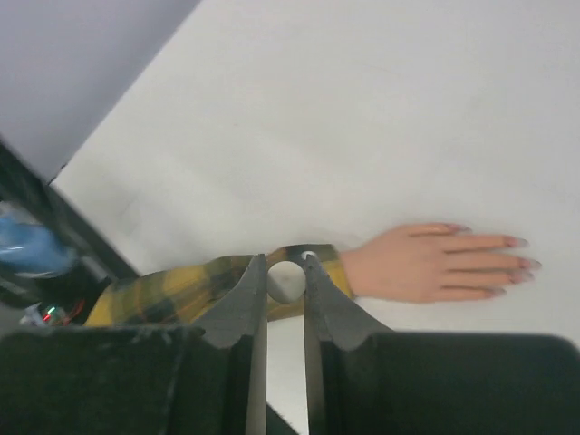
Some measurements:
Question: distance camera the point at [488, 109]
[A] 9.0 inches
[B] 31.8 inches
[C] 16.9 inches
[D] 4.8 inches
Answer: C

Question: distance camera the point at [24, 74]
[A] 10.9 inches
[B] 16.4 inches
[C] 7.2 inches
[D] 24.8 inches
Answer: D

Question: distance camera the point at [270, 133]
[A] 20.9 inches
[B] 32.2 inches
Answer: A

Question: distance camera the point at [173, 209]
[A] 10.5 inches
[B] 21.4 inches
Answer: B

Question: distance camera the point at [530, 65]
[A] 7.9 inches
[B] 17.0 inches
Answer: B

